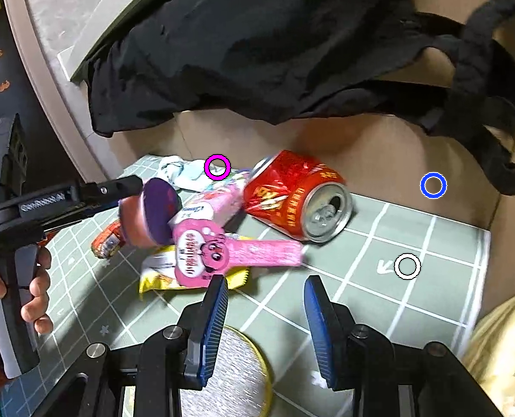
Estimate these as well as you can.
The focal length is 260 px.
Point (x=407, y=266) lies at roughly 17.9 centimeters from the camera.
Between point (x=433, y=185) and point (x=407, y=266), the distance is 7.5 centimeters.
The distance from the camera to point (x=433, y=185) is 19.1 centimeters.
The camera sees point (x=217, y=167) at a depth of 39.2 centimeters.
